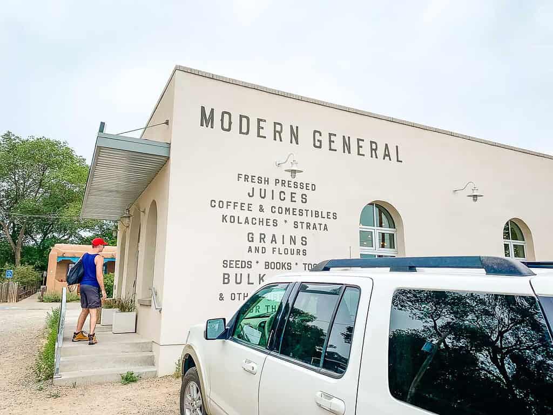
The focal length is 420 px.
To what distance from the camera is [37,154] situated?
1430 inches

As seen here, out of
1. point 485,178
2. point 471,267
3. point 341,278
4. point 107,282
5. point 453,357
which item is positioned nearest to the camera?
point 453,357

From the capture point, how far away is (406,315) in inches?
77.4

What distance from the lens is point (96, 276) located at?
7.47 metres

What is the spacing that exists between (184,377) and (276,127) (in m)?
5.62

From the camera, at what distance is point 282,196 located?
8.40 meters

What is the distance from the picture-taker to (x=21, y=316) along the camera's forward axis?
56.1ft

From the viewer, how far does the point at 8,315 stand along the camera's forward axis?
17.6m

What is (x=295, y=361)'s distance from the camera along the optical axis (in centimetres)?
255

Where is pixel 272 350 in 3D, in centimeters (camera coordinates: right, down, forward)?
(-2, 97, 283)

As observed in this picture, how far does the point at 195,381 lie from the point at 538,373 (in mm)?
3209

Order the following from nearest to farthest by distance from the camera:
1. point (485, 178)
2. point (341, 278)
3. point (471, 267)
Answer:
point (471, 267), point (341, 278), point (485, 178)

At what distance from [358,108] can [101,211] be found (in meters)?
8.57

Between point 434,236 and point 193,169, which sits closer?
point 193,169

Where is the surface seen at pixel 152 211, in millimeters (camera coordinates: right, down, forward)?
(-2789, 91, 9414)

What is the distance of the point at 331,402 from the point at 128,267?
11.1 m

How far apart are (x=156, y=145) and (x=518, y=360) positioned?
697 cm

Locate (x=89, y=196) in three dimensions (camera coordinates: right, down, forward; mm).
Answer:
(-4889, -276, 11008)

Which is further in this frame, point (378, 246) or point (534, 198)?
point (534, 198)

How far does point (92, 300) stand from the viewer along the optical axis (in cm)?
733

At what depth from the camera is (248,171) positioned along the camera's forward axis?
8.21 m

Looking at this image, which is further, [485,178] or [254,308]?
[485,178]

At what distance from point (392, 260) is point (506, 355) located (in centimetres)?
98
